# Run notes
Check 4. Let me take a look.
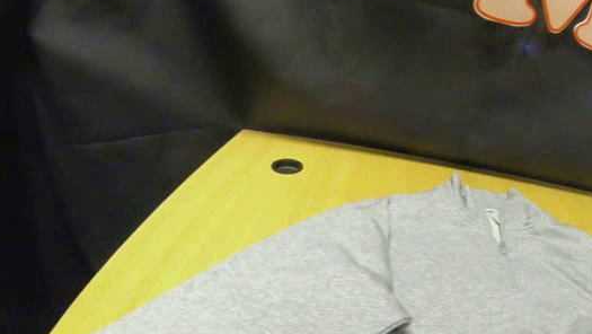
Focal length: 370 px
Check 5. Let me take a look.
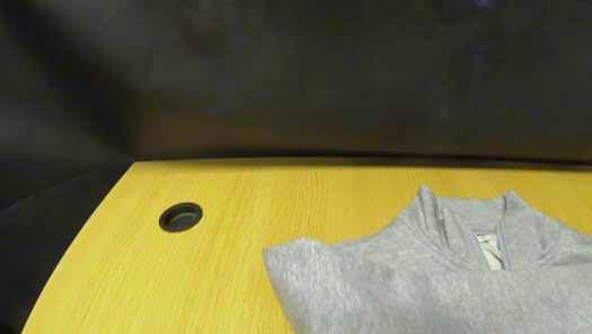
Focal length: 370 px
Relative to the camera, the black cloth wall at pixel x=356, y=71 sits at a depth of 39 centimetres.
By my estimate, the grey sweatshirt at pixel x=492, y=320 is 23 centimetres from the camera.
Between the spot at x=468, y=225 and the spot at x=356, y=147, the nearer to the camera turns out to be the spot at x=468, y=225.
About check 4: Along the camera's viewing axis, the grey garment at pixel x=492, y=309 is 32 centimetres out.
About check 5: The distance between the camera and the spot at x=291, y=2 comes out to 35 centimetres.
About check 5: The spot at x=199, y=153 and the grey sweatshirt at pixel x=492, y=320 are 42 centimetres apart.
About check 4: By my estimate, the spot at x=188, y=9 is 59 centimetres from the camera.
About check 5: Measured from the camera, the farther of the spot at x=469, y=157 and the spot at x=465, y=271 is the spot at x=469, y=157.
